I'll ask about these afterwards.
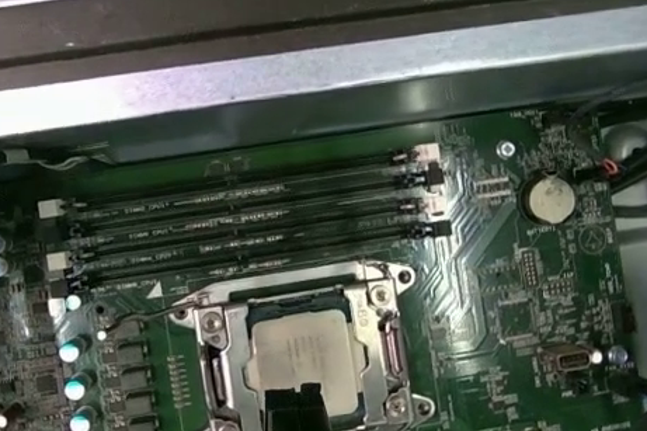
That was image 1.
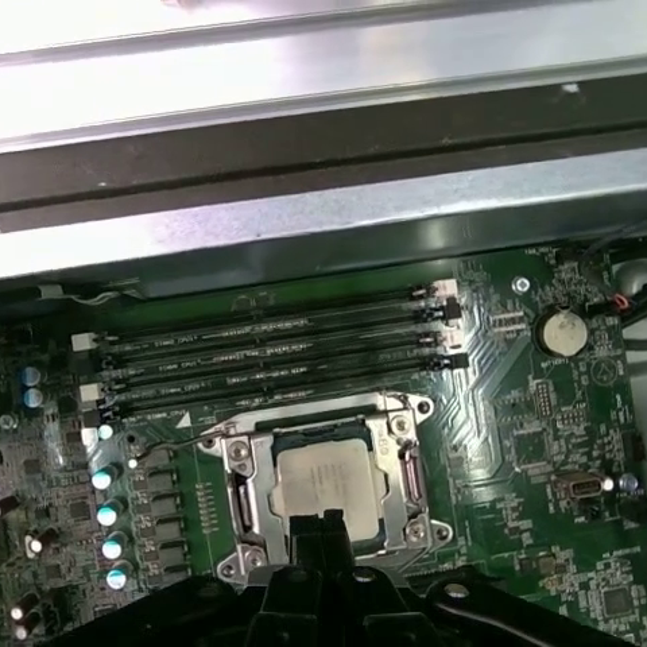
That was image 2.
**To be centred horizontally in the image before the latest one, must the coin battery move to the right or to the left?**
left

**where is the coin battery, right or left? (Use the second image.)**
right

